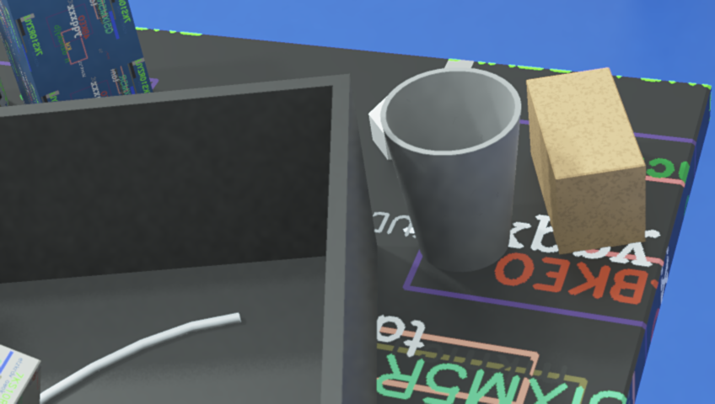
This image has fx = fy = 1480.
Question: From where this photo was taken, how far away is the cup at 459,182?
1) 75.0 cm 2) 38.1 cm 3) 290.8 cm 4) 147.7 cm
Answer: 1

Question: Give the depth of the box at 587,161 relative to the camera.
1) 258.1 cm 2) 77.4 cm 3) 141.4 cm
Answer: 2

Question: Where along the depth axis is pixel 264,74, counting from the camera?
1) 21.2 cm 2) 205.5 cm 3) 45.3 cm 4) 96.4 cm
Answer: 4

